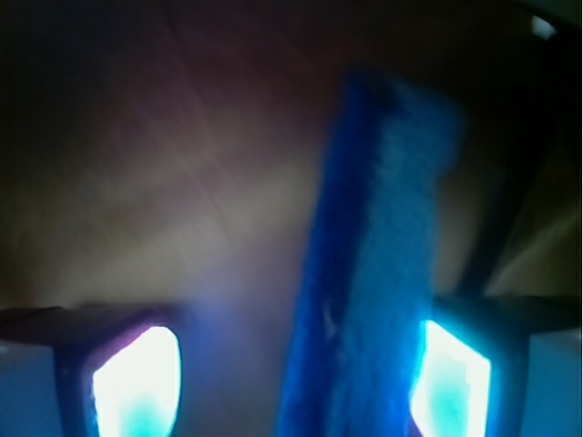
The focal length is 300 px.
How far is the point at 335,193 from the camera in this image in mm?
69

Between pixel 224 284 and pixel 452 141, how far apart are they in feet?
0.209

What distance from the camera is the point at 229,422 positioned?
6.4 centimetres

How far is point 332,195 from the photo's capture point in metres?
0.069

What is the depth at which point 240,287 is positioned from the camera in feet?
0.219

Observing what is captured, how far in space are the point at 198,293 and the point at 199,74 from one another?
47 mm

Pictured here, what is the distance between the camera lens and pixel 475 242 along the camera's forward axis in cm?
6.9

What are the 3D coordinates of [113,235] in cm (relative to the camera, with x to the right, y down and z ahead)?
(-3.6, 0.3, 6.6)

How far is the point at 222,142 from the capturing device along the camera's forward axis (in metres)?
0.066

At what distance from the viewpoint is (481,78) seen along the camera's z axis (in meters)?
0.069

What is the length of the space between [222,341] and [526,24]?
10.5 cm

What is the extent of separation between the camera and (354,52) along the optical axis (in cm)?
6.5

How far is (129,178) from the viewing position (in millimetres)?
64

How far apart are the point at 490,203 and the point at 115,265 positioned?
0.291 feet

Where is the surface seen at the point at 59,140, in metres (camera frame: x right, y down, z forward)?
(-0.048, -0.018, 0.063)

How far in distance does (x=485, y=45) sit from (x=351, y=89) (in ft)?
0.118

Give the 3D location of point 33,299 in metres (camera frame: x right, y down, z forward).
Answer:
(-0.057, 0.018, 0.065)

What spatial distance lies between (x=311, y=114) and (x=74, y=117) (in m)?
0.052
